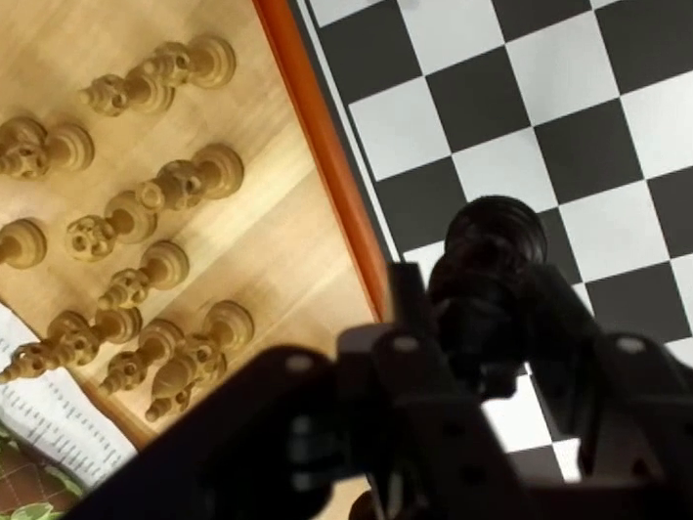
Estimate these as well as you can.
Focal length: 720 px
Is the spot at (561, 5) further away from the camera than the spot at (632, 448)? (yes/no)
yes
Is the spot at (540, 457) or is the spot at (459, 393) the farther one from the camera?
Checking the spot at (540, 457) against the spot at (459, 393), the farther from the camera turns out to be the spot at (540, 457).
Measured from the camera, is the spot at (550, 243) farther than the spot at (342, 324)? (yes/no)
no
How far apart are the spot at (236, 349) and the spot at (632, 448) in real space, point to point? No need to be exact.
Taking depth into account, the spot at (236, 349) and the spot at (632, 448) are 13 inches apart.
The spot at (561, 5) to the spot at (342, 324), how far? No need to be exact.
The segment joining the spot at (561, 5) and the spot at (342, 324) has a length of 8 inches.
